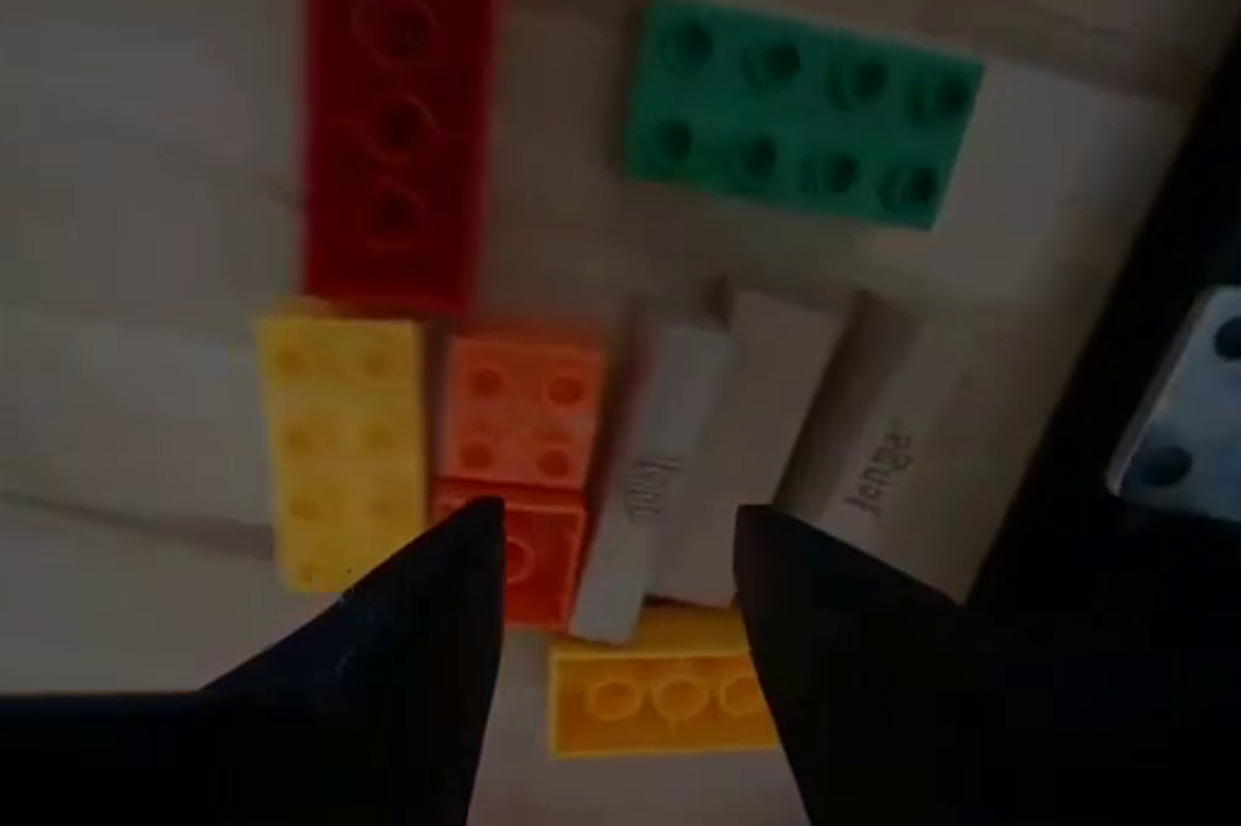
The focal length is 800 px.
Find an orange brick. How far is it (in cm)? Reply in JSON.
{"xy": [525, 413], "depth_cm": 16.1}
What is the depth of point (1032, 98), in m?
0.166
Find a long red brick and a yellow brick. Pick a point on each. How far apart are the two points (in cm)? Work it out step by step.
Long red brick: pixel (403, 120), depth: about 14.2 cm
Yellow brick: pixel (340, 439), depth: about 16.1 cm
Offset across the image: about 6.0 cm
Depth offset = 16.1 - 14.2 = 1.9 cm
Total distance = sqrt(offset across the image^2 + depth offset^2) = sqrt(6.0^2 + 1.9^2) = 6.3 cm
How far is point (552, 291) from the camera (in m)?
0.175
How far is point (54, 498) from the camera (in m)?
0.186
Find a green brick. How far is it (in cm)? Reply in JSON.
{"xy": [803, 105], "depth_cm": 14.5}
